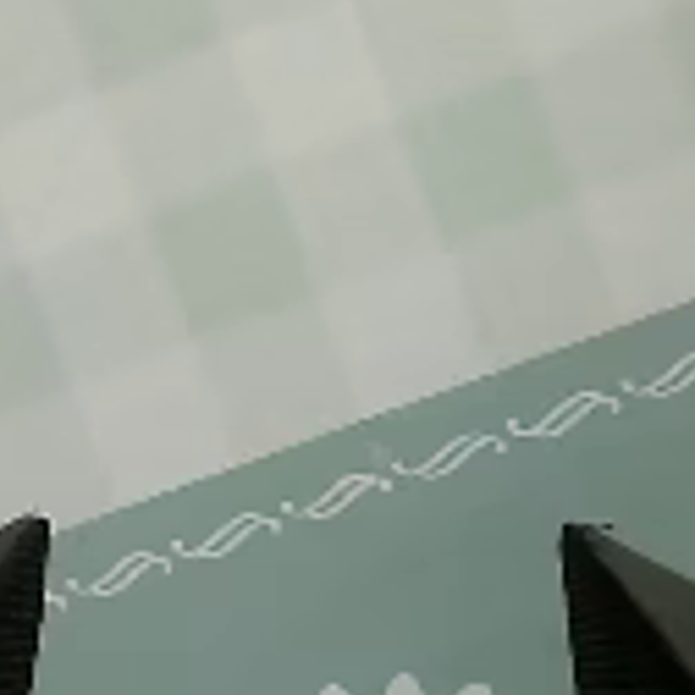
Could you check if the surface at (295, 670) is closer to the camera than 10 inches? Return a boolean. false
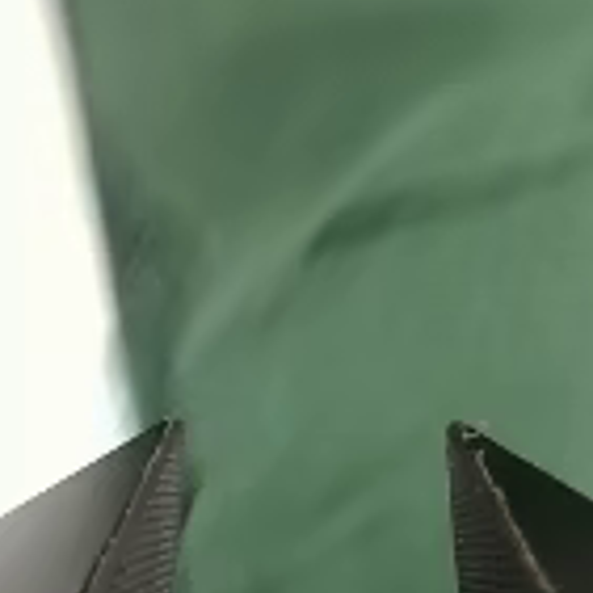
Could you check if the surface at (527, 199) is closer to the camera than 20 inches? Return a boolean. true
